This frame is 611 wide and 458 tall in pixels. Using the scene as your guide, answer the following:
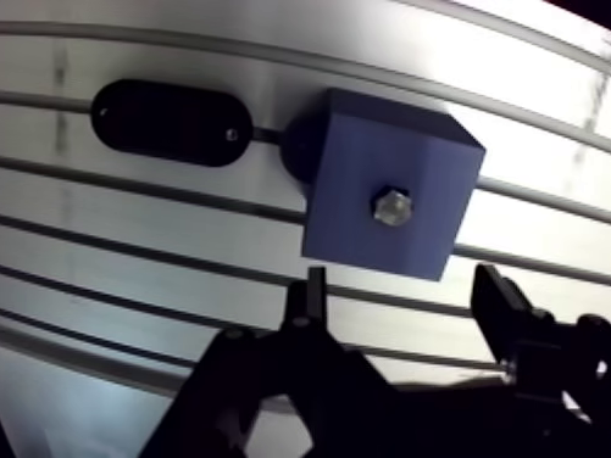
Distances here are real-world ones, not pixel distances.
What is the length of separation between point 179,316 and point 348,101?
21.3 centimetres

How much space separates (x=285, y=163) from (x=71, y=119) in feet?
0.486

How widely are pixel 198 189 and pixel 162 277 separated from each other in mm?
77

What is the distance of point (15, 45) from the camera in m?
0.254

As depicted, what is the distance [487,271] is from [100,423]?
398 mm

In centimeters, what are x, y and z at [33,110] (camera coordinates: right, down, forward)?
(-18.7, -8.2, 27.5)

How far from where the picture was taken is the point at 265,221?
0.305 m

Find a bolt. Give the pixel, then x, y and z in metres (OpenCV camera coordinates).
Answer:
(390,207), at (0.040, -0.010, 0.216)

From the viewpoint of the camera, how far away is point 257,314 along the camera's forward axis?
0.341 m

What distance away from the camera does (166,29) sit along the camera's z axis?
0.823ft

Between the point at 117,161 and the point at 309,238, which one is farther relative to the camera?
the point at 117,161

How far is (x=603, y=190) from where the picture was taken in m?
0.279

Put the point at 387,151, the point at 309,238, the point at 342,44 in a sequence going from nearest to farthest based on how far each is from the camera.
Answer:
the point at 387,151
the point at 309,238
the point at 342,44

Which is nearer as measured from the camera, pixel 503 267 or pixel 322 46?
pixel 322 46

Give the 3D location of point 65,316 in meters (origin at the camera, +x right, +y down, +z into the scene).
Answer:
(-0.204, 0.073, 0.355)

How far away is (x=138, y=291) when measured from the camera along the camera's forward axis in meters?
0.337

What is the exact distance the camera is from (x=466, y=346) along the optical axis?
346 millimetres

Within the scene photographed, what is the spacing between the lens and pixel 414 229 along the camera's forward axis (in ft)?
0.736

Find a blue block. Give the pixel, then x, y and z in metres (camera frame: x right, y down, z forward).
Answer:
[415,152], at (0.050, -0.035, 0.207)

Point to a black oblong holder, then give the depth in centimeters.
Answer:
[171, 119], 26.2 centimeters
